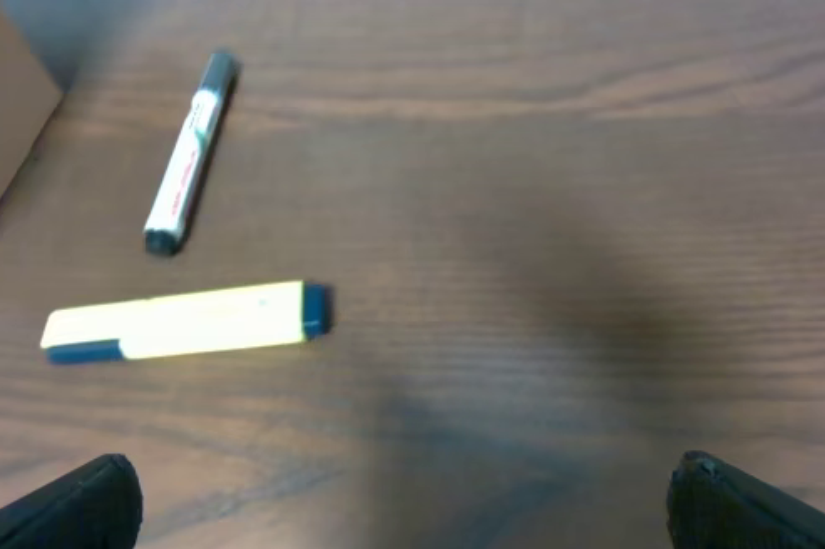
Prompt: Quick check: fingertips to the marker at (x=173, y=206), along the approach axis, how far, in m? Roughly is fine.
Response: about 0.18 m

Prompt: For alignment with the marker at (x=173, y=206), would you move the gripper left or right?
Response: left

